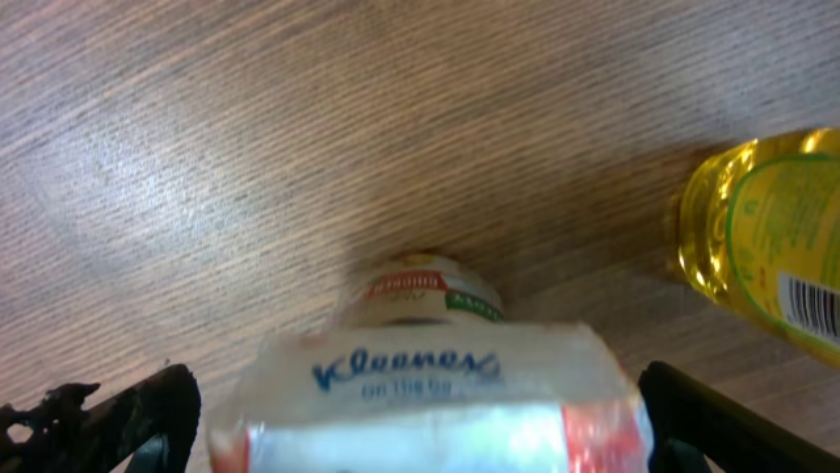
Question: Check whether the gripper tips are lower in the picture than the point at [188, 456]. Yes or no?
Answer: No.

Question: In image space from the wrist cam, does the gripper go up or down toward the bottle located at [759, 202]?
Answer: It has to go up to point at the bottle located at [759, 202].

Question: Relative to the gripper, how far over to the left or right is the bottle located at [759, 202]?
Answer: About 9.5cm right, I think.

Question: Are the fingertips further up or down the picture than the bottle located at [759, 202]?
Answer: The fingertips are further down in the picture.

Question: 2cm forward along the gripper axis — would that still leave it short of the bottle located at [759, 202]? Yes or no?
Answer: Yes.

